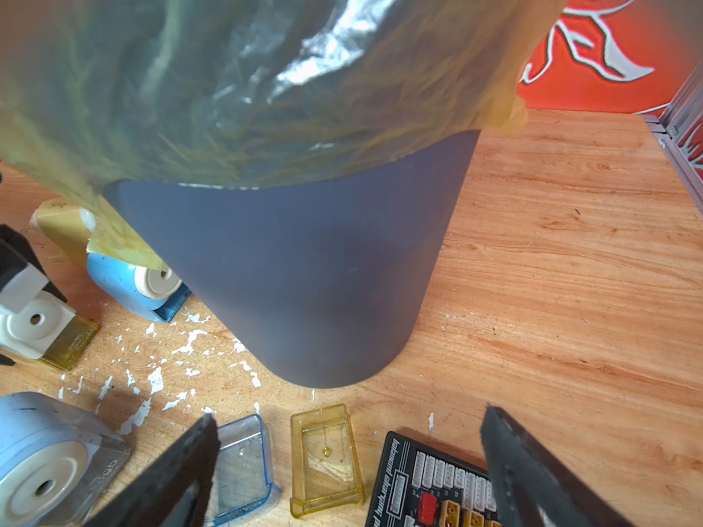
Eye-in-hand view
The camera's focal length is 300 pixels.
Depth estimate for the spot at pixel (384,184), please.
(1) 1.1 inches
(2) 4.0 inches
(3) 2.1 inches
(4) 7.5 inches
(2)
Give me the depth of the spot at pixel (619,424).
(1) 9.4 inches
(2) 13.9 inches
(1)
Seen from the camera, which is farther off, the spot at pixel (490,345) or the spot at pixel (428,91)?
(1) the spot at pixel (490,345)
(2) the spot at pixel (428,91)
(1)
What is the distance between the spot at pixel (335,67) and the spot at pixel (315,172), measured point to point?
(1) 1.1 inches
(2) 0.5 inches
(1)
